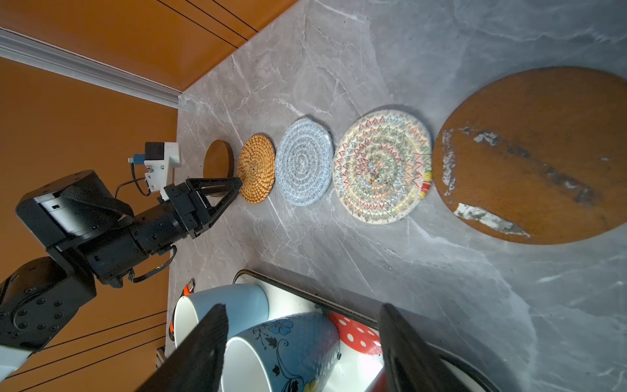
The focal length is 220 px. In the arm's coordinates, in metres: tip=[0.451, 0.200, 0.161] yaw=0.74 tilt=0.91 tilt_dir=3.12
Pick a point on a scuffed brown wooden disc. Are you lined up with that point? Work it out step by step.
Scuffed brown wooden disc: pixel (529, 159)
Where the gripper would land, going straight down: (412, 261)
Gap right in the image ~ 0.082 m
Gap up in the image ~ 0.073 m
Image right, in the arm's axes = (cos(yaw), sin(yaw)) = (cos(0.74), sin(0.74)) = (0.738, 0.674)
Image up, in the arm's axes = (-sin(yaw), cos(yaw)) = (-0.674, 0.738)
Move = gap right * image right + gap up * image up = 0.082 * (0.738, 0.674) + 0.073 * (-0.674, 0.738) = (0.011, 0.109) m
Target = tip + move = (0.451, 0.200) + (0.011, 0.109) = (0.462, 0.309) m
Distance to move = sqrt(0.011**2 + 0.109**2) = 0.110 m
Lined up (within 0.02 m)? 0.110 >= 0.02, so no
